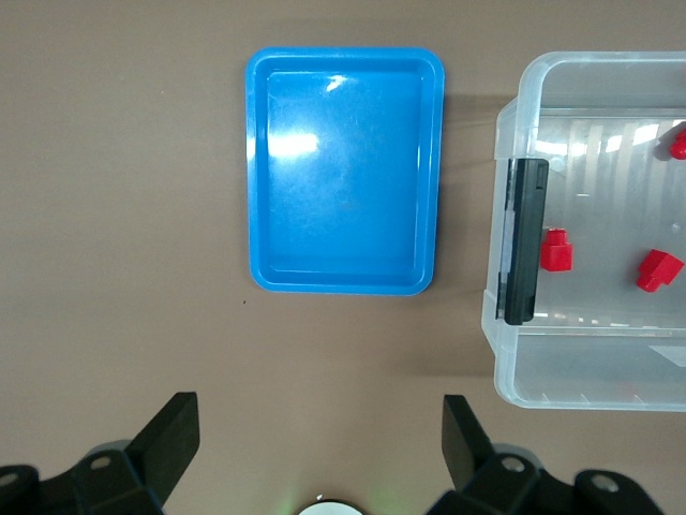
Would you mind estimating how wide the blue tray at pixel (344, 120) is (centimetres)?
around 26.1 cm

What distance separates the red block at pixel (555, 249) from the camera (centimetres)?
around 56.6 cm

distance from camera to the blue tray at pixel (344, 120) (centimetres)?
around 57.9 cm

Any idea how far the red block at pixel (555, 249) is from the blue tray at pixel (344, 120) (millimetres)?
around 341 mm

